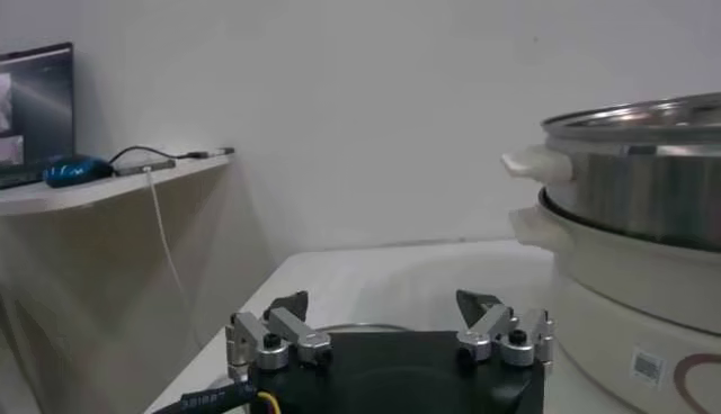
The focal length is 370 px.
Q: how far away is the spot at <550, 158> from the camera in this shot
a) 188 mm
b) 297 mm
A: b
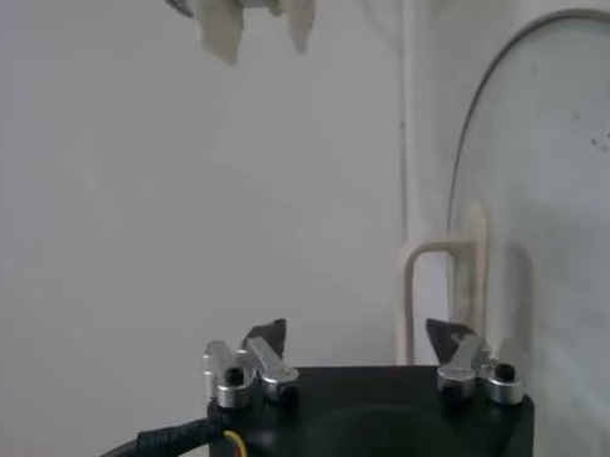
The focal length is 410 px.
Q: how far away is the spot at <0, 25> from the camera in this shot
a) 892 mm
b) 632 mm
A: b
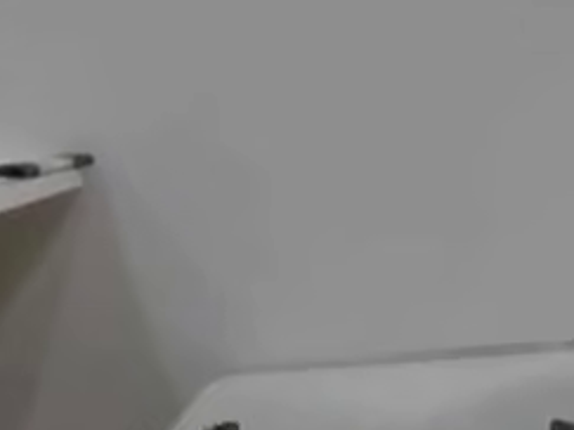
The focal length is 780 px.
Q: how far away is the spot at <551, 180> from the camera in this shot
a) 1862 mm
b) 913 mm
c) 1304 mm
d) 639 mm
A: d
